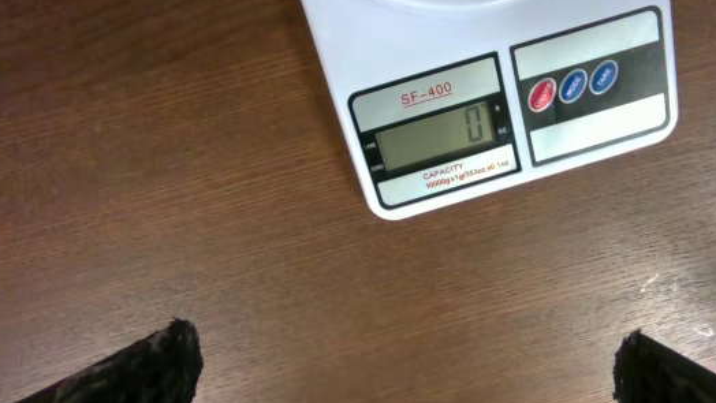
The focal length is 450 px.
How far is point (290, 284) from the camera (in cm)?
23.0
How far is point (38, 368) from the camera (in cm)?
23.1
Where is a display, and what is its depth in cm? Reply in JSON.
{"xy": [457, 130], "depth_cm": 20.0}
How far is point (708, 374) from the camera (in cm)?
7.3
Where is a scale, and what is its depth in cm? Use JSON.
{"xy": [495, 51], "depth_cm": 19.1}
